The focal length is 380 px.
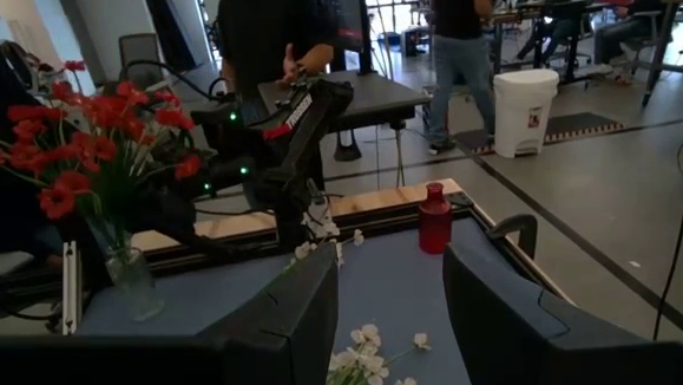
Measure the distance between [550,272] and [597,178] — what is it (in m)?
1.157

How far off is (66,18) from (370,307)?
18.866 ft

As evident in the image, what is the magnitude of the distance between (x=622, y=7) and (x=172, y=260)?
5.231 m

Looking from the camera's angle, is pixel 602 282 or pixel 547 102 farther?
pixel 547 102

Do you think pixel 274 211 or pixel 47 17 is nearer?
pixel 274 211

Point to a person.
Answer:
[276,31]

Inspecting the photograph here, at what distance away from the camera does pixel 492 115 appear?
9.930 feet

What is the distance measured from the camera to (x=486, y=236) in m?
0.712

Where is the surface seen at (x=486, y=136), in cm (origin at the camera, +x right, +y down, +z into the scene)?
(132.7, -51.3, 344.5)

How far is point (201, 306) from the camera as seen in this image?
64.5cm

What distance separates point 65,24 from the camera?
15.449 ft

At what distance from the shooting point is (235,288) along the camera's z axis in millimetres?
673

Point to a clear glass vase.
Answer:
(132, 280)

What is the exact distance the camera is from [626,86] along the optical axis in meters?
4.244

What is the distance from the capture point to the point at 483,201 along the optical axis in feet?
8.085

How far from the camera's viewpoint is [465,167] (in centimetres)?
294.9

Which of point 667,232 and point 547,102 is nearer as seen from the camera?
point 667,232

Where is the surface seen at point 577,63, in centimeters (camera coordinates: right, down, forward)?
(301.6, -165.3, 473.3)

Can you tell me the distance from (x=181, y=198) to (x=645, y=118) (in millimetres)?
4231
